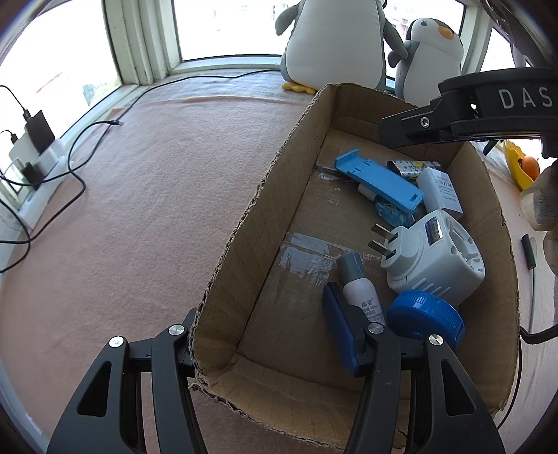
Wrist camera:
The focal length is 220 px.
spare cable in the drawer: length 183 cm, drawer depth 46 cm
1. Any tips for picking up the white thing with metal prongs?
Grip the body, avoid the prongs
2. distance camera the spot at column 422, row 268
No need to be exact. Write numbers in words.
Ninety-four millimetres
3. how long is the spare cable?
183 cm
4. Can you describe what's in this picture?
A black gripper is over an open brown bin holding a white plug adapter, a small bottle and several blue items, with plush penguins by the windows behind it.
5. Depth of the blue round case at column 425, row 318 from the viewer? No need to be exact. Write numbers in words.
Seventy-six millimetres
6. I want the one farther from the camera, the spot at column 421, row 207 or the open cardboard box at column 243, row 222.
The spot at column 421, row 207
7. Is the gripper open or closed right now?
Open
